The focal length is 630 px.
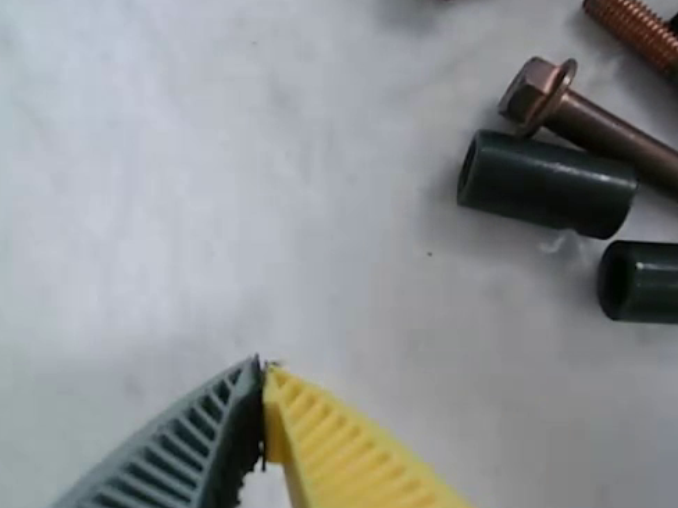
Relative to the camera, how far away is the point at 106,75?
15.8 centimetres

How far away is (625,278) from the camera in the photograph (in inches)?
5.41

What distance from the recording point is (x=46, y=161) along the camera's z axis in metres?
0.153

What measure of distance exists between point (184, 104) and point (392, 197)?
5.7 centimetres

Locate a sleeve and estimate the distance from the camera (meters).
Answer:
[545, 185], 0.137 meters

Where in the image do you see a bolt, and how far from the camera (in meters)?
[613,139], 0.145 meters

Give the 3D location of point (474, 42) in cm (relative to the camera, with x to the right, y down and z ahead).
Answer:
(3.4, -5.3, 16.1)

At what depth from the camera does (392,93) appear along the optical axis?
15.8 cm

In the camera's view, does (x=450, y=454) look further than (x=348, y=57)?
No

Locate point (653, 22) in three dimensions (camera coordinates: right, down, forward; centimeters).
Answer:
(7.4, -5.4, 15.3)

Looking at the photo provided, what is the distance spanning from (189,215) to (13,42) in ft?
0.220

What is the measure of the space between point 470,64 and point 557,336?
7.0 cm

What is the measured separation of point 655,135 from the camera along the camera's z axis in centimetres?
15.7

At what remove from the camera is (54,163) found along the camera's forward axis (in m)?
0.152

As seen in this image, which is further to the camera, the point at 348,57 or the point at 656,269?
the point at 348,57

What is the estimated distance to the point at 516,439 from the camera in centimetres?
14.0

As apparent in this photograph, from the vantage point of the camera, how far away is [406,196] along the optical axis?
0.499ft
